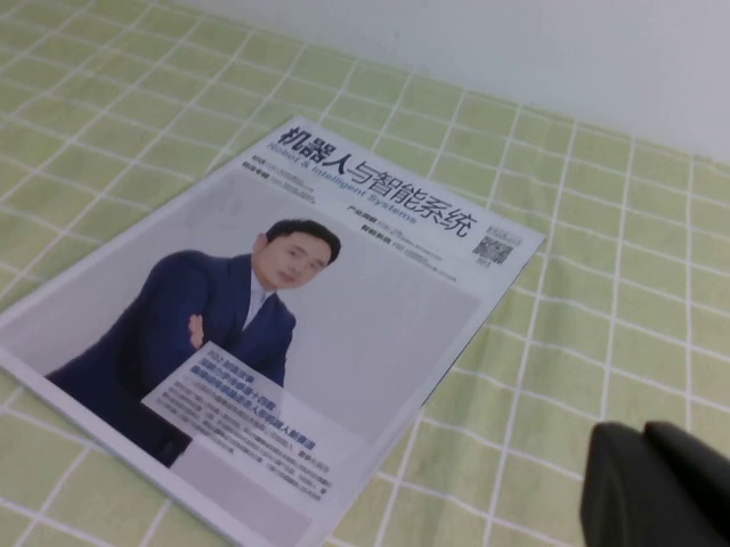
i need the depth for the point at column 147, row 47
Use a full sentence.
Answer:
The z-distance from the camera to the point at column 147, row 47 is 59.3cm.
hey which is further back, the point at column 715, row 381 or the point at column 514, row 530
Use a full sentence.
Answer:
Ranking the point at column 715, row 381 and the point at column 514, row 530 by depth, the farther comes out as the point at column 715, row 381.
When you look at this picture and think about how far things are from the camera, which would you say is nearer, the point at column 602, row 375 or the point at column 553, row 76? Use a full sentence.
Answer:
Weighing the point at column 602, row 375 against the point at column 553, row 76 for camera distance, the nearer is the point at column 602, row 375.
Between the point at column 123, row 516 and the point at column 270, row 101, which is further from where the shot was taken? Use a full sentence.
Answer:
Comparing the point at column 270, row 101 with the point at column 123, row 516, the object at greater depth is the point at column 270, row 101.
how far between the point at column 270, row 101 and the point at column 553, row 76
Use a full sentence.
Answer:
A straight line from the point at column 270, row 101 to the point at column 553, row 76 would be 23.7cm long.
